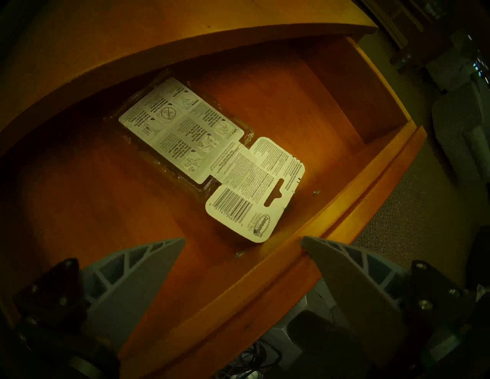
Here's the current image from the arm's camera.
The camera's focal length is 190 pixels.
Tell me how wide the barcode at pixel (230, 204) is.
Around 2.7 cm, I'd say.
